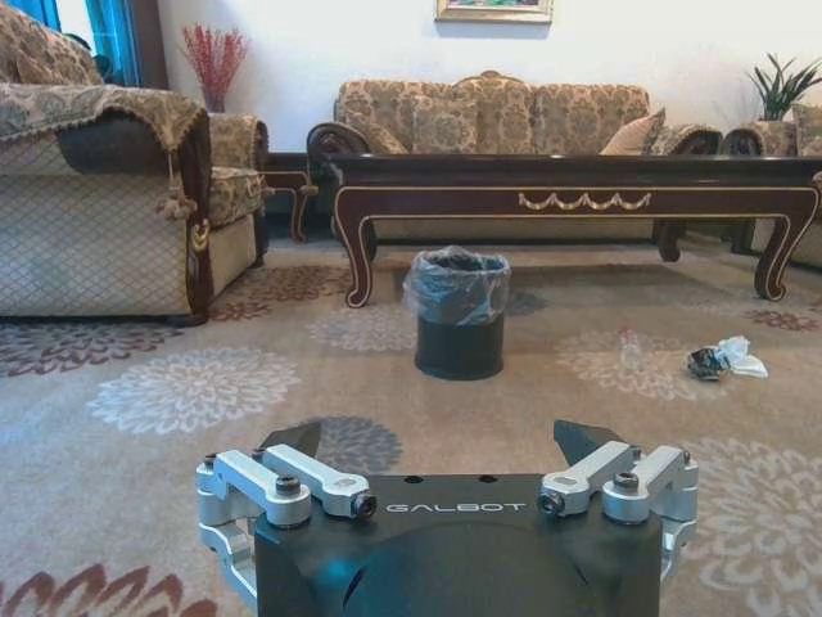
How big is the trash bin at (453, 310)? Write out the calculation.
Physical span: about 35.0 cm
Edge pixels: (448, 378), (459, 246)
Span in pixels = sqrt((459 - 448)^2 + (378 - 246)^2) = 132 px
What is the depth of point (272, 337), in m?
1.502
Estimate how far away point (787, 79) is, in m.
3.398
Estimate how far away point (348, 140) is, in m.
2.739
